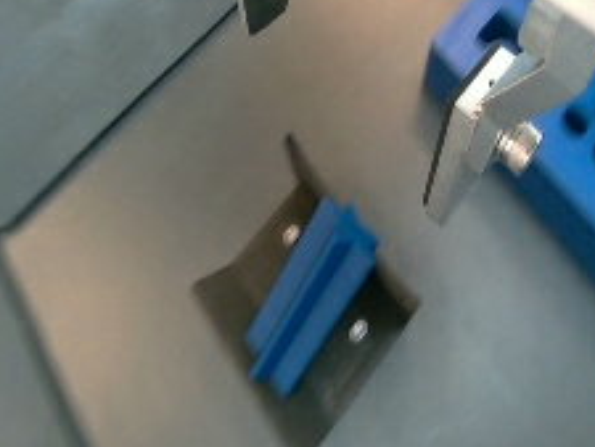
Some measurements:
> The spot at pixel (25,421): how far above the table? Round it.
approx. 2 cm
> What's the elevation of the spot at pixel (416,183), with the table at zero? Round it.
approx. 0 cm
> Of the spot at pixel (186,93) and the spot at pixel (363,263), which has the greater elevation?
the spot at pixel (363,263)
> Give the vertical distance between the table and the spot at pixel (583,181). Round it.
approx. 5 cm
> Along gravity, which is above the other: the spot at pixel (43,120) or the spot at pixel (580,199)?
the spot at pixel (580,199)
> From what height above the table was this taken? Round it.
approx. 33 cm
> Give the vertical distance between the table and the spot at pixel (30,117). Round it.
approx. 3 cm
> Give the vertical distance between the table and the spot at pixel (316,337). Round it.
approx. 6 cm
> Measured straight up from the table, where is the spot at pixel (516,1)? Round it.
approx. 5 cm
